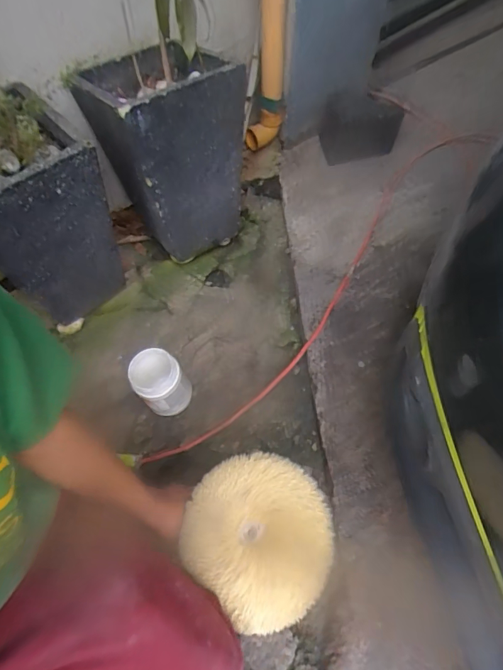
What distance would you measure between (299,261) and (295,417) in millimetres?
397

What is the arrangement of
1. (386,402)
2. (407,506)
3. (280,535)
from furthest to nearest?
(386,402)
(407,506)
(280,535)

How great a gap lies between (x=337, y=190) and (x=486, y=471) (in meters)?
0.840

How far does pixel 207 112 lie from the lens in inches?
30.22

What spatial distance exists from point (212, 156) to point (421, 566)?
2.842ft

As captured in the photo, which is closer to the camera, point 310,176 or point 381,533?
point 381,533

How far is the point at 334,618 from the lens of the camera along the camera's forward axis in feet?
2.094

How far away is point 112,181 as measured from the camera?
3.412ft

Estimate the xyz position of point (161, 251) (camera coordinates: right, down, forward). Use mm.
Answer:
(-246, -229, 1101)

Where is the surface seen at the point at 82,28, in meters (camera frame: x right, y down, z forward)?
(-0.329, -0.594, 0.782)

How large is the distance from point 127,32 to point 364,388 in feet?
2.760

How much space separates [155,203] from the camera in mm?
847

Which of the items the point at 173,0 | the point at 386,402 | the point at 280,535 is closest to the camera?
the point at 280,535

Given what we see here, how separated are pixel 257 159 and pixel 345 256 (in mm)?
443

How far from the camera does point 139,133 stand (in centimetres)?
71.2

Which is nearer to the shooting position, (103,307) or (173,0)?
(173,0)

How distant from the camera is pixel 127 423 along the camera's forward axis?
0.887m

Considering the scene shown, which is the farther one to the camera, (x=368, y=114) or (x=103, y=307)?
(x=368, y=114)

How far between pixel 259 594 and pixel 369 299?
653 millimetres

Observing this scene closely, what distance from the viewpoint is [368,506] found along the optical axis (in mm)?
728

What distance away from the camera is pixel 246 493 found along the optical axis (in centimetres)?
58.9

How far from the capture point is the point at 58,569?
447 mm

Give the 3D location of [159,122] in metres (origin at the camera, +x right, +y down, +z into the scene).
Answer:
(-0.166, -0.382, 0.725)
